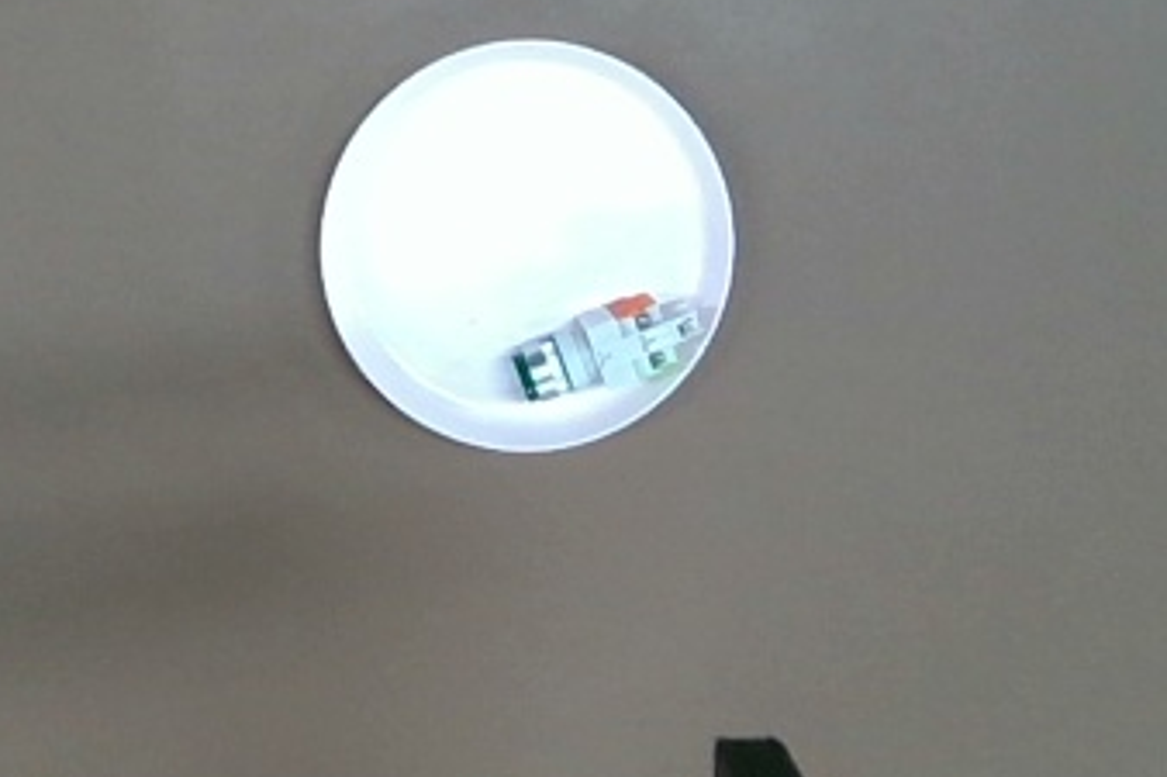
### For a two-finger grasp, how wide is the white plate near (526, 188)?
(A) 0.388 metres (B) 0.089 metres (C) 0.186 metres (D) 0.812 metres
(C) 0.186 metres

